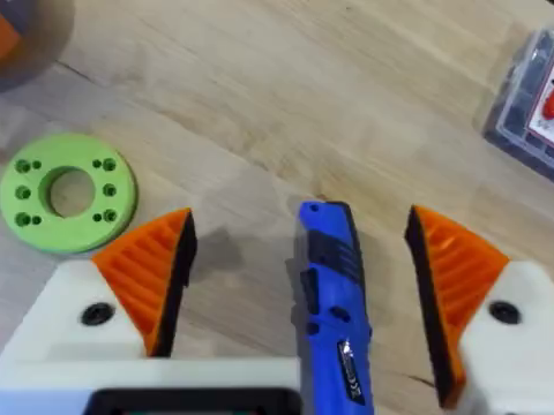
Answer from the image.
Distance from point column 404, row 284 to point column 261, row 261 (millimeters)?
Somewhere around 133 millimeters.
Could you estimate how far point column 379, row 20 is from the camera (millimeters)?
Somewhere near 414 millimeters.
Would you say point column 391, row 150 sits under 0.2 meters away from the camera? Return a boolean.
False
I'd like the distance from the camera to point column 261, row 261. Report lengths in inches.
Point column 261, row 261 sits about 14.1 inches away.
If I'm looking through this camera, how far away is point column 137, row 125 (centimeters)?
I'd estimate 35.6 centimeters.
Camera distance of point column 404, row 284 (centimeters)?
Approximately 38.0 centimeters.
